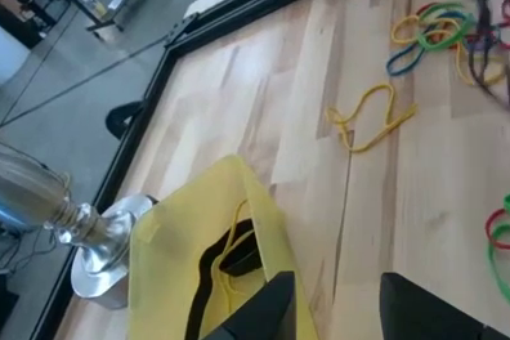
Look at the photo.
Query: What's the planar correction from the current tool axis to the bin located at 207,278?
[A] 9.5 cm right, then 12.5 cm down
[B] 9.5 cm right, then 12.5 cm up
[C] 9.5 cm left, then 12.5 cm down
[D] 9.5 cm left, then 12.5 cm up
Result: C
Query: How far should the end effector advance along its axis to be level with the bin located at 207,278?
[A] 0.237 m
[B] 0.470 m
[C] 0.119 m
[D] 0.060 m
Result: A
